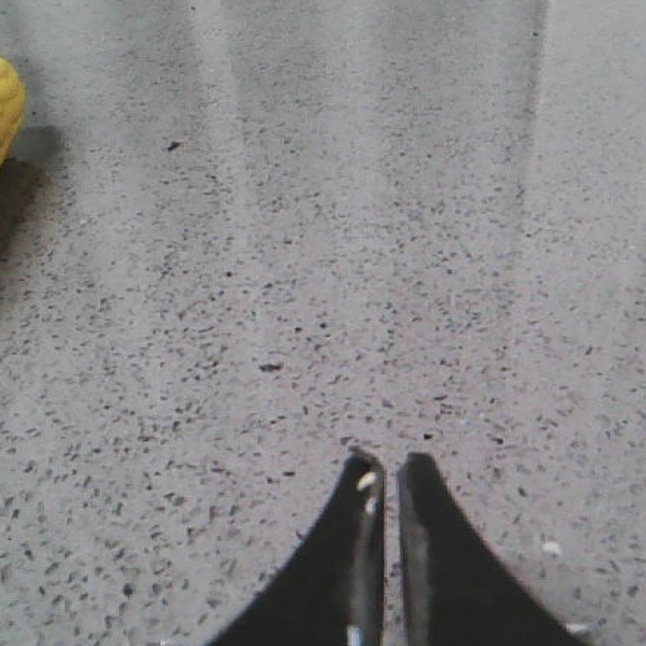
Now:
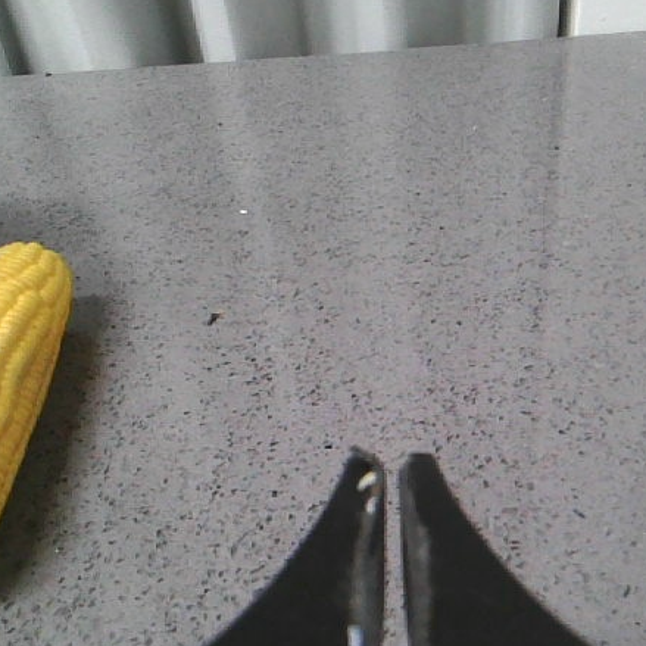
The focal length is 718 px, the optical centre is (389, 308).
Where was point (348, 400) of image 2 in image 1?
[311, 208]
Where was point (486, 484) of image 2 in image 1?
[450, 272]
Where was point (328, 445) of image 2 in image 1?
[288, 240]
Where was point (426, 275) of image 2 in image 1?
[397, 121]
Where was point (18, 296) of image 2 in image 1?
out of view
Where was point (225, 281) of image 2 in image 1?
[189, 121]
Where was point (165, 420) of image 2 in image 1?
[117, 217]
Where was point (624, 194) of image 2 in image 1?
[602, 69]
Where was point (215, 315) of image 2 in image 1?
[176, 144]
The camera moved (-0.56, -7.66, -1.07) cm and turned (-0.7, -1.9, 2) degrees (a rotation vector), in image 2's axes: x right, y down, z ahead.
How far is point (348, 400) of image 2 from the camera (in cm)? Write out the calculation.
Match in image 1: (311, 208)
Lens distortion: small
Corrected for the turn = (311, 208) rotated by (0.7, 1.9, -2) degrees = (331, 202)
Disparity in y = 202 − 400 = -198 px
Pixels from centre = 202 − 308 = -106 px
Depth = (focal length × move down − pixels from centre × move ahead) / disparity = (718 × (-7.66) − (-106) × (-1.07)) / (-198) = (-5499.88 − 113.42) / (-198) = -5613.3 / (-198) = 28.4 cm
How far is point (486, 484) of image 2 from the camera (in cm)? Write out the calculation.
Match in image 1: (450, 272)
Lens distortion: small
Corrected for the turn = (450, 272) rotated by (0.7, 1.9, -2) degrees = (473, 261)
Disparity in y = 261 − 484 = -223 px
Pixels from centre = 261 − 308 = -47 px
Depth = (focal length × move down − pixels from centre × move ahead) / disparity = (718 × (-7.66) − (-47) × (-1.07)) / (-223) = (-5499.88 − 50.29) / (-223) = -5550.17 / (-223) = 24.9 cm
